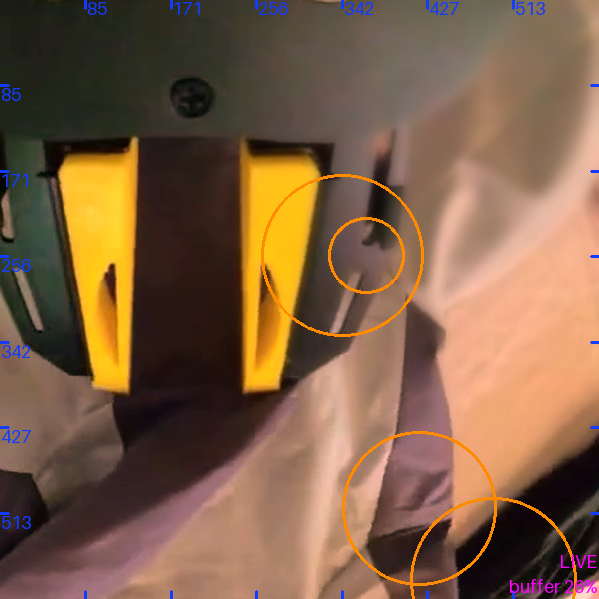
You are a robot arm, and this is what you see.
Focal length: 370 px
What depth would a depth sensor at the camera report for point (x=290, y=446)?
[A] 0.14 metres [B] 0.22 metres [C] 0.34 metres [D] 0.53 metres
B
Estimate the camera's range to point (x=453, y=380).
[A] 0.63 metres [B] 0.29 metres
B
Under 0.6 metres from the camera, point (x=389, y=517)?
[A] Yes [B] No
A
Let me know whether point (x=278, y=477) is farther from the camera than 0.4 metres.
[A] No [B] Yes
A
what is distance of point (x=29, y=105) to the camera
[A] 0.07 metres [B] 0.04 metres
B
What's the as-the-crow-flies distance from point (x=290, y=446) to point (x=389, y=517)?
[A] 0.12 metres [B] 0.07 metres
A
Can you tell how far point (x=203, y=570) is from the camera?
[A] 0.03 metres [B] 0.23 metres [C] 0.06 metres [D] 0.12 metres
B
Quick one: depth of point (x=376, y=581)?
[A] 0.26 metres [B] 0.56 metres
A
